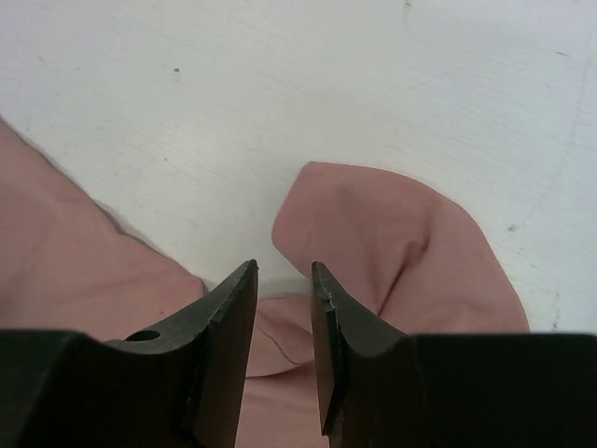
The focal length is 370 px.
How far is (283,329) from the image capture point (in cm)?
25.1

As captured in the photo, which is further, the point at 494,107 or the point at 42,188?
the point at 42,188

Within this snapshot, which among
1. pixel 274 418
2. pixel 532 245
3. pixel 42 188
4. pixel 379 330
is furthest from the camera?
pixel 42 188

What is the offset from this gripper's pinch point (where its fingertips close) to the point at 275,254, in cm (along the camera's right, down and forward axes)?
(-1.0, 0.1, 11.3)

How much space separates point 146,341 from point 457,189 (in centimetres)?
22.1

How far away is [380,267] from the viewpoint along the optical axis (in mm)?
247

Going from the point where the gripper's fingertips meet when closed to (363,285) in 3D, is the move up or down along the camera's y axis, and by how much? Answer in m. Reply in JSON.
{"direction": "down", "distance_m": 0.021}

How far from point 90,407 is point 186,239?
249 mm

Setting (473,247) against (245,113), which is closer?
(473,247)

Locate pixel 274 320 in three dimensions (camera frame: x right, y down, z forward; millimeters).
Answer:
(-17, 63, 252)

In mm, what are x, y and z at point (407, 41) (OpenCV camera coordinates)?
(74, -128, 247)

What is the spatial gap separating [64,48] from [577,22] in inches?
14.82

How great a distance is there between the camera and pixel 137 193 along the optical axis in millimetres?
284

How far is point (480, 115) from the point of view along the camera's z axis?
0.238 meters

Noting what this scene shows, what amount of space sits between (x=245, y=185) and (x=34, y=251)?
190 millimetres

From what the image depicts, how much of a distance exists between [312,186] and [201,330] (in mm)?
184

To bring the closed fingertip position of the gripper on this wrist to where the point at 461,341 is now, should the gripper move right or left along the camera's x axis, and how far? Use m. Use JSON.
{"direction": "right", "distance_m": 0.022}

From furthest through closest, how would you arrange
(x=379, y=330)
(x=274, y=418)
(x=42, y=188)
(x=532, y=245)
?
1. (x=42, y=188)
2. (x=274, y=418)
3. (x=532, y=245)
4. (x=379, y=330)

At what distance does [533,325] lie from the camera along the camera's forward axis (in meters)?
0.230

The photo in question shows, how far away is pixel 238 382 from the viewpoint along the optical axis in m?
0.104

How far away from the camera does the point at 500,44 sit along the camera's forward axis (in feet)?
0.775

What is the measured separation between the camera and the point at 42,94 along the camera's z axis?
0.990 ft

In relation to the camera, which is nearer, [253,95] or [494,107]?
[494,107]

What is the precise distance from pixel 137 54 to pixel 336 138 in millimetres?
173

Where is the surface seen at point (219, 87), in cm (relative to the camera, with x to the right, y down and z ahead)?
(-5.9, -10.7, 27.2)

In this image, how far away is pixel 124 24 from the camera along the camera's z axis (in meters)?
0.289

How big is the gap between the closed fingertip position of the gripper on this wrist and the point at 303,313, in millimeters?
108
